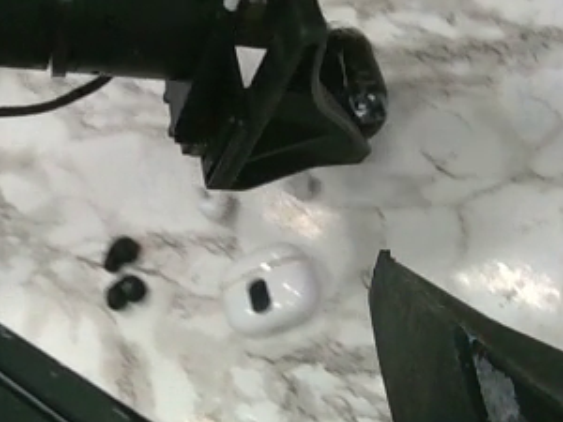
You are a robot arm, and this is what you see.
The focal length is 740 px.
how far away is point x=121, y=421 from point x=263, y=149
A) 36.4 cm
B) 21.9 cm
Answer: B
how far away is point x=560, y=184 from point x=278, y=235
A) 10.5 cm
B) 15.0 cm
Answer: B
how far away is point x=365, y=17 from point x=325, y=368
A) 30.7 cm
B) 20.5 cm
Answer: B
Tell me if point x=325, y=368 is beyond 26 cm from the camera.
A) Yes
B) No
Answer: A
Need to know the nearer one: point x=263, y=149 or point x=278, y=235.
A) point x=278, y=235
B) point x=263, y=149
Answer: B
